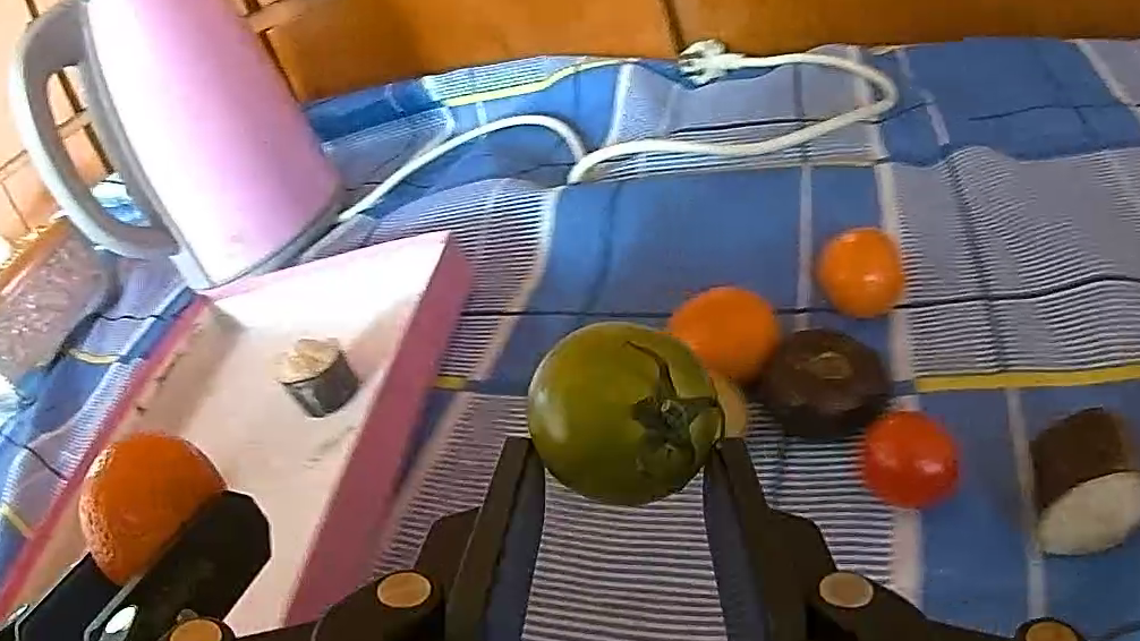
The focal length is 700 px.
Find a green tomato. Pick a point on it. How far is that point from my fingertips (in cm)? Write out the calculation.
Where the fingertips would meet: at (627, 460), depth ≈ 12.9 cm
Green tomato: at (621, 416), depth ≈ 11.0 cm
Forward = object depth − fingertip depth = 11.0 − 12.9 = -1.9 cm
Right of the fingertips ≈ -0.1 cm
Down from the fingertips ≈ -1.3 cm
Distance = √(forward² + right² + down²) = √((-1.9)² + (-0.1)² + (-1.3)²) = 2.3 cm
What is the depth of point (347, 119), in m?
0.588
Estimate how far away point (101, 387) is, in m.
0.406
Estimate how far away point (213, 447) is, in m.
0.300
